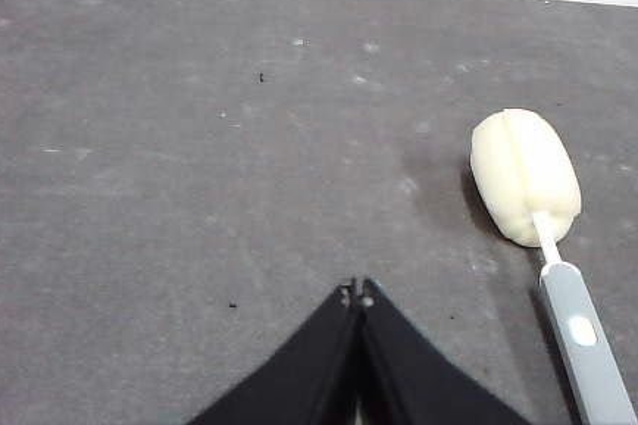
fingertips to the grey handle near (601, 397), forward component along the gripper's axis only? Answer in a sentence. -> Moving straight along its axis, the tool tip reaches the level of the grey handle near (601, 397) after 9.3 cm.
Tell me which way, left or right, the TCP should go for the grey handle near (601, 397). Answer in a sentence. -> In the photo, the grey handle near (601, 397) is found to the right of the gripper.
